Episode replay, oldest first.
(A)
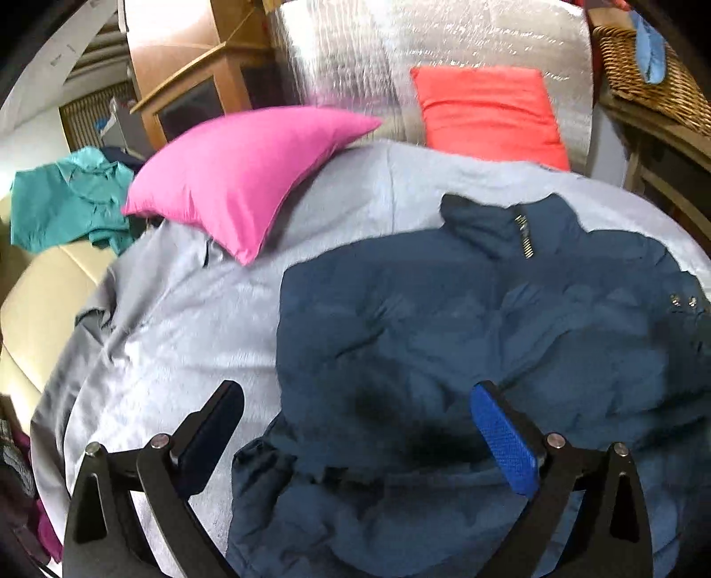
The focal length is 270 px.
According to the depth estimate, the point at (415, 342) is 0.170 m from the camera.
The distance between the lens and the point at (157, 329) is 0.317 m.
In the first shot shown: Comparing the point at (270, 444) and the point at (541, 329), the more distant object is the point at (270, 444).
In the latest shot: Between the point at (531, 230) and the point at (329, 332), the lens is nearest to the point at (329, 332).
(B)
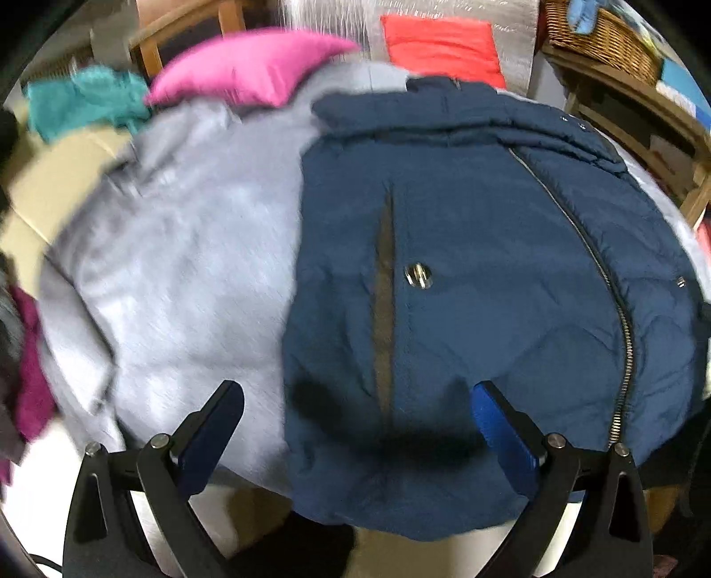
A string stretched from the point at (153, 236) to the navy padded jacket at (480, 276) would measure 0.311 m.
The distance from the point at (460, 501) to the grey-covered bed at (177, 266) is 0.259 m.
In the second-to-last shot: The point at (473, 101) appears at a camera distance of 0.517 m.
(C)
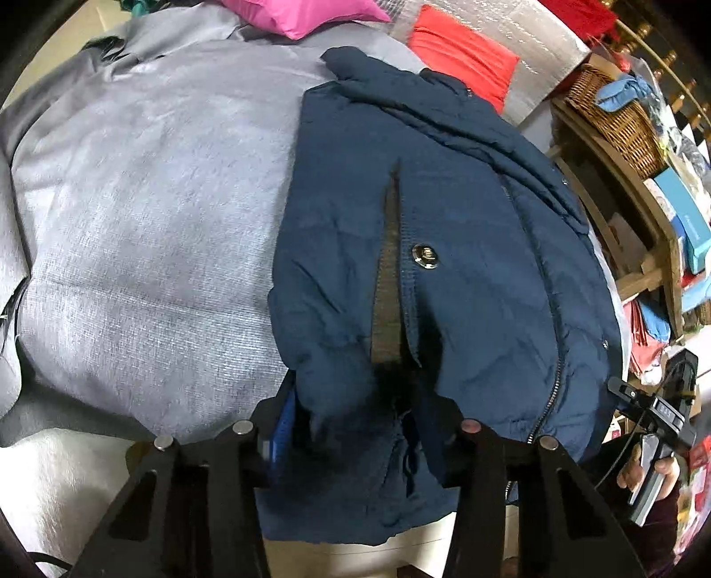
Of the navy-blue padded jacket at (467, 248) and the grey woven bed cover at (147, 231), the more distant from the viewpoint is the navy-blue padded jacket.
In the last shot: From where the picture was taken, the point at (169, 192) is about 0.124 m away.
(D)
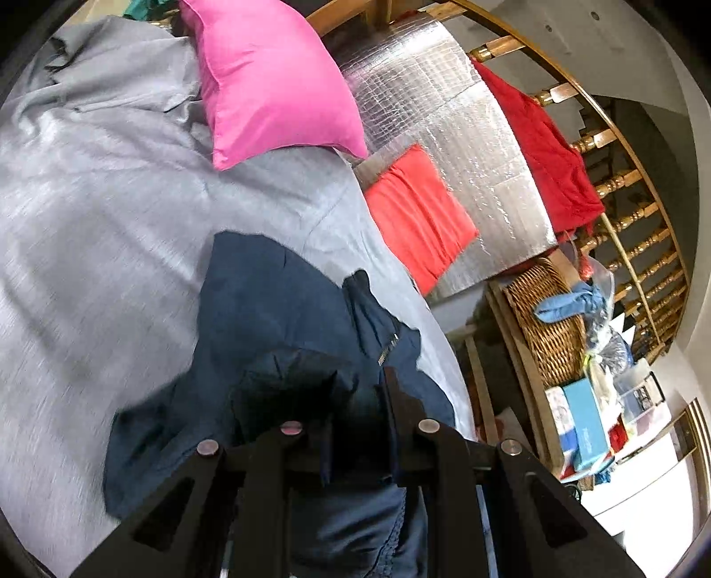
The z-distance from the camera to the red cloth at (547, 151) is 0.710 m.
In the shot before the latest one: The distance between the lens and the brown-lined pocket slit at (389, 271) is 0.137 m.
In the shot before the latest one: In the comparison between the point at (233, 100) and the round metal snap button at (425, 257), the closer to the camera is the round metal snap button at (425, 257).
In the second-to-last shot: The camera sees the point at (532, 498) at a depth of 0.048 m.
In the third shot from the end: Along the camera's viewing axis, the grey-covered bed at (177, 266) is 0.199 m out.
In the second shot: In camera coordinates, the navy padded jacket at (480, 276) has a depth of 0.145 m.
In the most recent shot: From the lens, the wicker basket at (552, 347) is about 0.722 m away.
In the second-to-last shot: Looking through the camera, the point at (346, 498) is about 0.097 m away.
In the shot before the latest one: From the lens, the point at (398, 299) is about 0.133 m away.
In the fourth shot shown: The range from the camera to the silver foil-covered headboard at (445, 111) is 0.685 m.
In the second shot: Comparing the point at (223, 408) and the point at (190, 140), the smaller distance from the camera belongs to the point at (223, 408).
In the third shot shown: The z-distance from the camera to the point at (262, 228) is 0.137 m.
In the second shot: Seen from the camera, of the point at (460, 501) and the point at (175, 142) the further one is the point at (175, 142).
